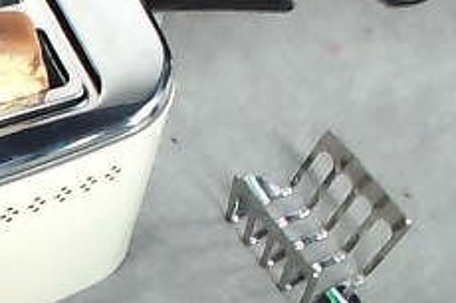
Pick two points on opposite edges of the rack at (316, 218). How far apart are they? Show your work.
Actual size ~ 8.9 cm
Opposite edges: (263, 265), (376, 179)
Size in pixels = sqrt((376 - 263)**2 + (265 - 179)**2) = 142 px
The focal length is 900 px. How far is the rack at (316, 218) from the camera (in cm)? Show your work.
Distance = focal length * actual size / size in pixels = 900 * 8.9 / 142 = 56.4 cm
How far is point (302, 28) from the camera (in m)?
0.689
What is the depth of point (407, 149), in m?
0.639
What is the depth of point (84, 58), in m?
0.411
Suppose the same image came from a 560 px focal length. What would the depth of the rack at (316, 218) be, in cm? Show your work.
Distance = focal length * actual size / size in pixels = 560 * 8.9 / 142 = 35.1 cm
